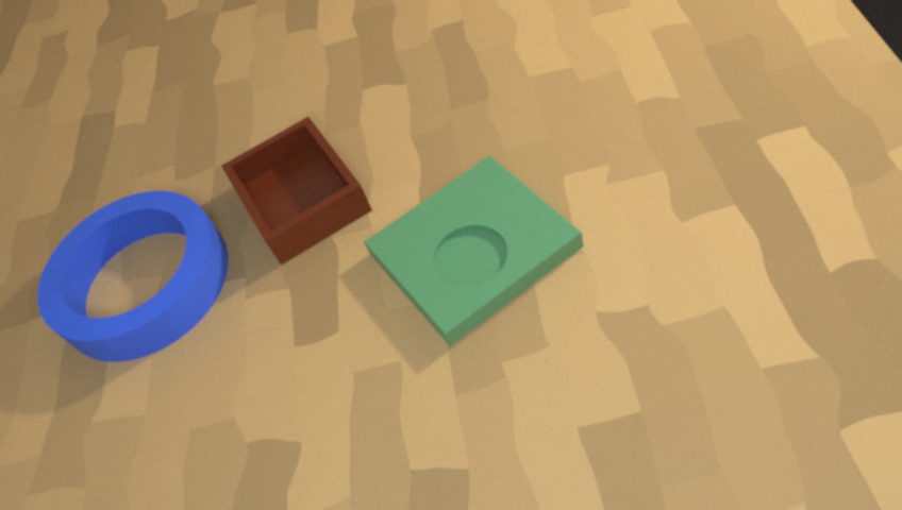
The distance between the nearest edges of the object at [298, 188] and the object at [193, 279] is 0.9 inches.
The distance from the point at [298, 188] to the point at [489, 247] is 5.3 inches.
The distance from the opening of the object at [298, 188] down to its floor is 0.7 inches.
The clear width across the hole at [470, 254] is 1.6 inches.
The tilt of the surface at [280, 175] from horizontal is 0°.
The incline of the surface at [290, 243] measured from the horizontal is 90°.
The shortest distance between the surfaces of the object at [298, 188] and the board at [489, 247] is 1.1 inches.
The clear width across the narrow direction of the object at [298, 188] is 2.0 inches.
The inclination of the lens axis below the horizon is 52°.
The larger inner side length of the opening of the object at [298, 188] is 2.6 inches.
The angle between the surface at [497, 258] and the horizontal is 0°.
